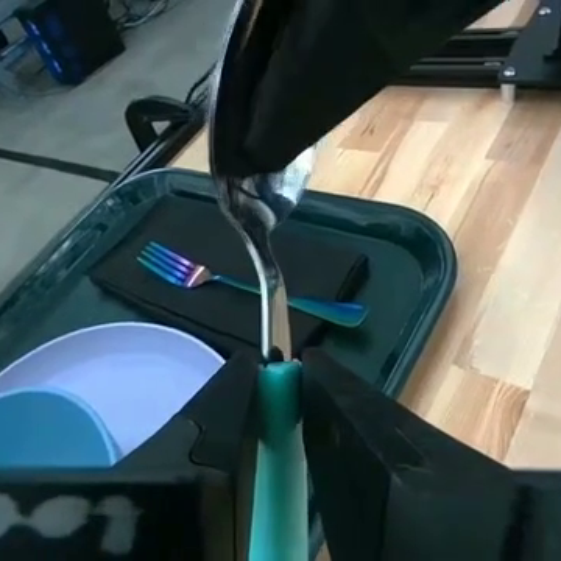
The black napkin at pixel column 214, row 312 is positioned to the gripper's left.
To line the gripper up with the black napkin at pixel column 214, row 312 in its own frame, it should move 1 in left and 4 in down.
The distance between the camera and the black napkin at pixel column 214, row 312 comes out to 15 in.
